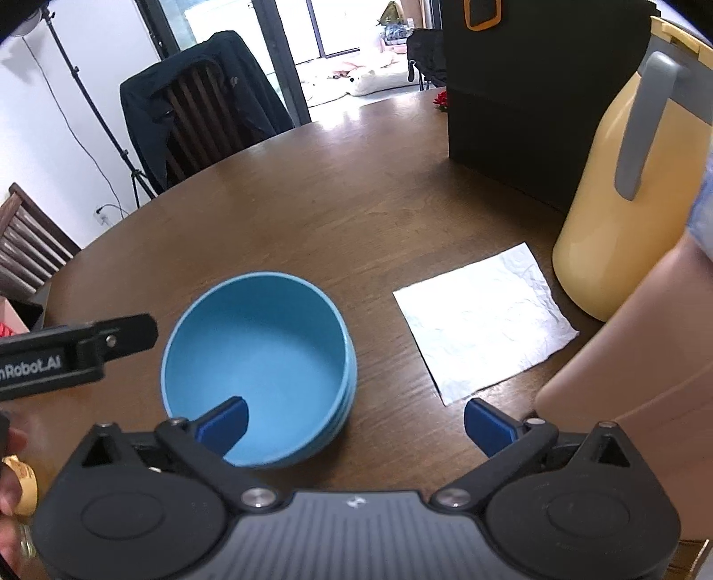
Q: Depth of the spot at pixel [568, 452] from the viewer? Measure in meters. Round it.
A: The depth is 0.08 m.
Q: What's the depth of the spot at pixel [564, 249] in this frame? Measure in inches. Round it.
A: 12 in.
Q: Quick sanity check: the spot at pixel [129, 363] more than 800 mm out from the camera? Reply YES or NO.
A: NO
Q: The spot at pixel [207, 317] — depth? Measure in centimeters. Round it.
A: The camera is 26 cm from the spot at pixel [207, 317].
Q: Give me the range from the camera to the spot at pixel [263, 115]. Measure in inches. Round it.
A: It's about 40 in away.
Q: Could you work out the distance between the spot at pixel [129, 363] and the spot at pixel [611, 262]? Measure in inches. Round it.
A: It comes to 23 in.
